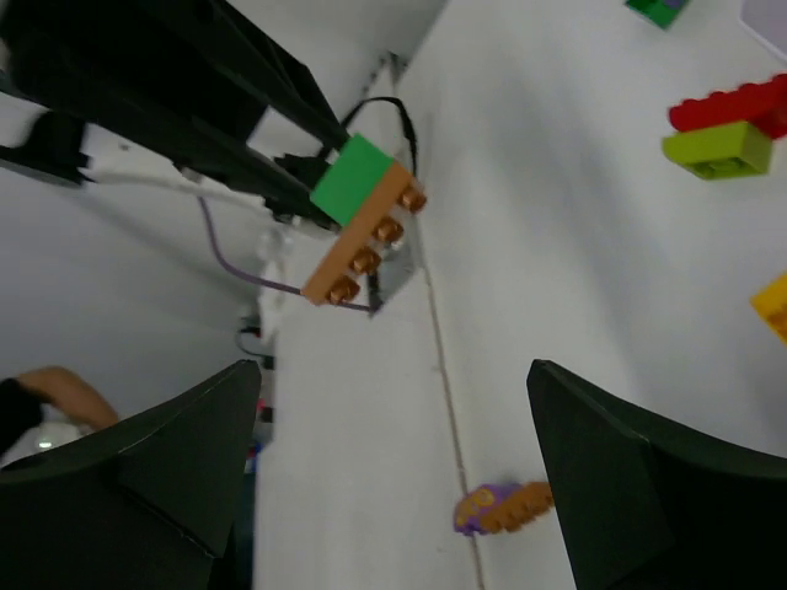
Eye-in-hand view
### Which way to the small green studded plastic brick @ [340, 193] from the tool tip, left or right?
left

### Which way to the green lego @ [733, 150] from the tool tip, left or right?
right

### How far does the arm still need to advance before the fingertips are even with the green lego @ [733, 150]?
approx. 14.3 cm

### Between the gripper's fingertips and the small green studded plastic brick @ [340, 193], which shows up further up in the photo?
the small green studded plastic brick @ [340, 193]

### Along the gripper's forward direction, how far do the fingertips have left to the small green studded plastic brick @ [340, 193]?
approx. 7.2 cm

